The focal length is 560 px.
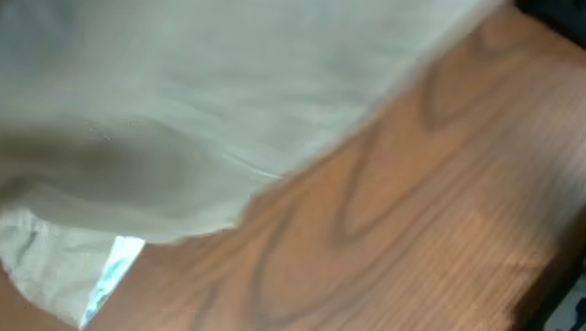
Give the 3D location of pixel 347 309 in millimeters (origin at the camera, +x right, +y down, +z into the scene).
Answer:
(41, 115, 458)

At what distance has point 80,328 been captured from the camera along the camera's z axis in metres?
0.382

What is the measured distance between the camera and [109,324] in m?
0.392

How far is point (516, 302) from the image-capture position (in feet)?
1.678

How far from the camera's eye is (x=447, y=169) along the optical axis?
0.522 m

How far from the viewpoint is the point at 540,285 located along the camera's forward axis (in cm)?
52.4

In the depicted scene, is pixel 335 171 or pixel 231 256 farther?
pixel 335 171

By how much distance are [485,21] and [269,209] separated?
0.292m

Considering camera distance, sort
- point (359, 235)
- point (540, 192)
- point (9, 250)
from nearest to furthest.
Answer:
point (9, 250)
point (359, 235)
point (540, 192)

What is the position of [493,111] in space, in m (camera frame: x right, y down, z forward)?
(0.181, -0.050, 0.554)

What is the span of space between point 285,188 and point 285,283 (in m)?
0.077

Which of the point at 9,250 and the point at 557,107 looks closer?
the point at 9,250

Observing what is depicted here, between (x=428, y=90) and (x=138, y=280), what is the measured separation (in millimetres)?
309

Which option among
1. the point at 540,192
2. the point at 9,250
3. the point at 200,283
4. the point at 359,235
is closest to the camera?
the point at 9,250

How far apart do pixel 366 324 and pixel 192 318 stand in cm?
14.1

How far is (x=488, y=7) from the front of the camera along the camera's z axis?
0.584 meters

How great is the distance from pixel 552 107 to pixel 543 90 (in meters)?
0.018

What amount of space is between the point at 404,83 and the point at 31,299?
0.364m

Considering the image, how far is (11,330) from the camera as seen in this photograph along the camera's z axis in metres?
0.368

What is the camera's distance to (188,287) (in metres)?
0.419

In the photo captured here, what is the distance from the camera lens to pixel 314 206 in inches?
18.52

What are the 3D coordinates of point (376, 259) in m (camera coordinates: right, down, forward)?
(0.066, 0.078, 0.478)
